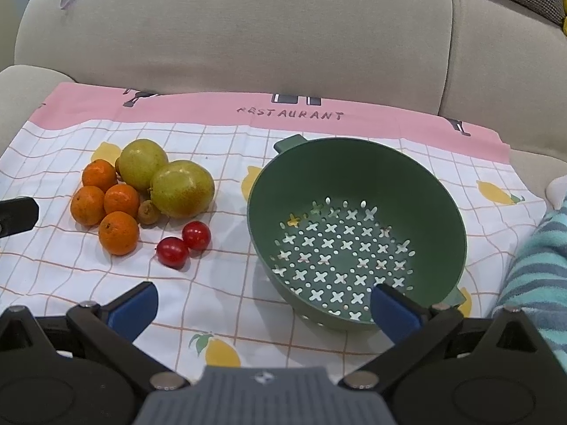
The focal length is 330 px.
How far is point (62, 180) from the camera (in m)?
0.403
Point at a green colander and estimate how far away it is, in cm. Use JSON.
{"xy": [344, 215], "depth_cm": 36.5}
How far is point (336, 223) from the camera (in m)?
0.358
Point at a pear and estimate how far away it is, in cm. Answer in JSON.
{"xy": [181, 188], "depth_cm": 32.6}
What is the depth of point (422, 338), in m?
0.071
